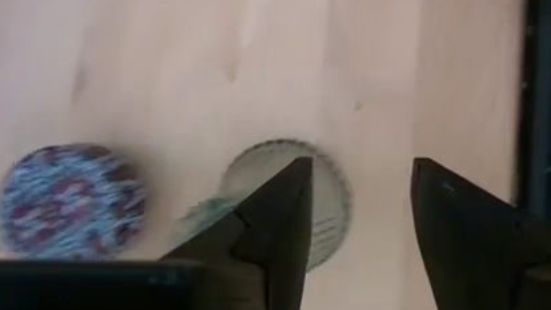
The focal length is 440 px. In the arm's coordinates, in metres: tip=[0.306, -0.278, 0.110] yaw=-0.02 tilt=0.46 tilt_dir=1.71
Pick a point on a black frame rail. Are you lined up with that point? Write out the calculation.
Black frame rail: at (548, 55)
Where the gripper would land: (360, 162)
Offset right in the picture ≈ 0.091 m
Offset up in the picture ≈ 0.050 m
Picture right, in the arm's axes = (cos(yaw), sin(yaw)) = (cos(-0.02), sin(-0.02)) = (1.000, -0.020)
Picture up, in the arm's axes = (-sin(yaw), cos(yaw)) = (0.020, 1.000)
Move = offset right × picture right + offset up × picture up = 0.091 × (1.000, -0.020) + 0.050 × (0.020, 1.000) = (0.092, 0.048) m
Target = tip + move = (0.306, -0.278) + (0.092, 0.048) = (0.398, -0.230) m
Length of the move = √(0.092² + 0.048²) = 0.104 m
Lined up (within 0.02 m)? 0.104 ≥ 0.02, so no
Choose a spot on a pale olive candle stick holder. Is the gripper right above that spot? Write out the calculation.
Pale olive candle stick holder: at (330, 206)
Where the gripper would land: (360, 162)
Offset right in the picture ≈ -0.016 m
Offset up in the picture ≈ -0.022 m
Picture right, in the arm's axes = (cos(yaw), sin(yaw)) = (cos(-0.02), sin(-0.02)) = (1.000, -0.020)
Picture up, in the arm's axes = (-sin(yaw), cos(yaw)) = (0.020, 1.000)
Move = offset right × picture right + offset up × picture up = -0.016 × (1.000, -0.020) + (-0.022) × (0.020, 1.000) = (-0.016, -0.022) m
Target = tip + move = (0.306, -0.278) + (-0.016, -0.022) = (0.290, -0.300) m
Length of the move = √((-0.016)² + (-0.022)²) = 0.027 m
Lined up (within 0.02 m)? 0.027 ≥ 0.02, so no
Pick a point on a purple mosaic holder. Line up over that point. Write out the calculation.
Purple mosaic holder: at (69, 202)
Where the gripper would land: (360, 162)
Offset right in the picture ≈ -0.131 m
Offset up in the picture ≈ -0.017 m
Picture right, in the arm's axes = (cos(yaw), sin(yaw)) = (cos(-0.02), sin(-0.02)) = (1.000, -0.020)
Picture up, in the arm's axes = (-sin(yaw), cos(yaw)) = (0.020, 1.000)
Move = offset right × picture right + offset up × picture up = -0.131 × (1.000, -0.020) + (-0.017) × (0.020, 1.000) = (-0.131, -0.014) m
Target = tip + move = (0.306, -0.278) + (-0.131, -0.014) = (0.175, -0.292) m
Length of the move = √((-0.131)² + (-0.014)²) = 0.132 m
Lined up to begin with (within 0.02 m)? 0.132 ≥ 0.02, so no
